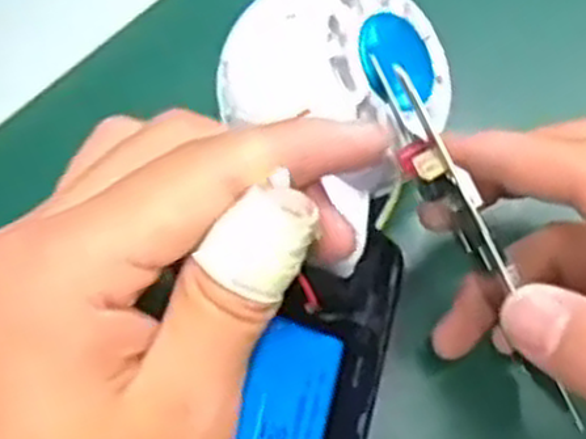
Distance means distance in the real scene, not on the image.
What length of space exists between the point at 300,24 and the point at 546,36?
113mm

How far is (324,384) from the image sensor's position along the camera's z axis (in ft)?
0.850

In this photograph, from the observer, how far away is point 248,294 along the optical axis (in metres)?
0.213

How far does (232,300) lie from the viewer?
213mm

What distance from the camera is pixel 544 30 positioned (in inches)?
13.16

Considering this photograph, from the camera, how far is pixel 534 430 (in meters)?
0.285

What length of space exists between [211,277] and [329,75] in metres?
0.068

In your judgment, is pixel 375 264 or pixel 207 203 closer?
pixel 207 203

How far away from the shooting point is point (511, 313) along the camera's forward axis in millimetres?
231

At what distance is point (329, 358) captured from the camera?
26.2 cm

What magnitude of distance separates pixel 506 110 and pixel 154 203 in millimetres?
161

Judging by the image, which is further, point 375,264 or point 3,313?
point 375,264

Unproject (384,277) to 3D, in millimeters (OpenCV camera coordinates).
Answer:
(25, 16, 273)

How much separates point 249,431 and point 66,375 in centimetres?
6.1

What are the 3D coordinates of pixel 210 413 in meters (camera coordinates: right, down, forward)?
(-0.017, 0.040, 0.207)

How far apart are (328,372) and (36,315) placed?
8.9 cm

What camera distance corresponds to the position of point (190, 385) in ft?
0.674

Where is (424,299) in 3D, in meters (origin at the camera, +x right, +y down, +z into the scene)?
(0.039, 0.024, 0.295)

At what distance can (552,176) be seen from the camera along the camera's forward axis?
0.238m
